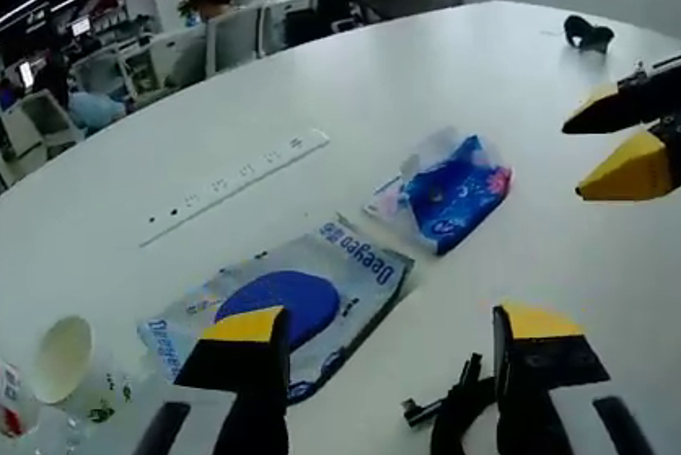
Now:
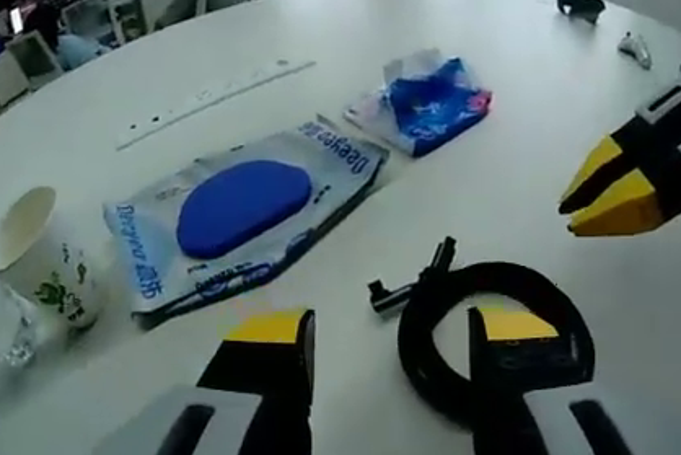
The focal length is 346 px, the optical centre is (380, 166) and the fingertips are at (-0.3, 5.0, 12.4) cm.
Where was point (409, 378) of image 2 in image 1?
out of view
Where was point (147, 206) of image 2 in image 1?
[179, 320]
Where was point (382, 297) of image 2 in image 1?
[415, 413]
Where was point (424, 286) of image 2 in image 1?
[453, 400]
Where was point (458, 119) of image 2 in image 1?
[479, 207]
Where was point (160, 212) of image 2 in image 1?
[193, 328]
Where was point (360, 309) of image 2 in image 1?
[395, 425]
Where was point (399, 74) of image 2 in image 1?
[417, 168]
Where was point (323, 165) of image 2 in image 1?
[348, 275]
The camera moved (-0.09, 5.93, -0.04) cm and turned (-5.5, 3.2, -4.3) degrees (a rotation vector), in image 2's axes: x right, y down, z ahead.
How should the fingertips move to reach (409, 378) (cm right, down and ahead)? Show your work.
Match in image 1: out of view, so can't triangulate
Depth ≈ 15.3 cm
Right of the camera ≈ 1.5 cm
Down from the camera ≈ 10.9 cm
Offset = (right, down, depth) - fingertips = (1.5, 10.9, 15.3) - (-0.3, 5.0, 12.4) = (1.8, 5.9, 2.9) cm
Between the fingers? no
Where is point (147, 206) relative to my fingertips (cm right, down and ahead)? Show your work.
Match in image 1: (179, 320)
Lens distortion: too large to triangulate
Depth ≈ 22.6 cm
Right of the camera ≈ -18.4 cm
Down from the camera ≈ 3.2 cm
Offset = (right, down, depth) - fingertips = (-18.4, 3.2, 22.6) - (-0.3, 5.0, 12.4) = (-18.1, -1.8, 10.2) cm
Between the fingers? no
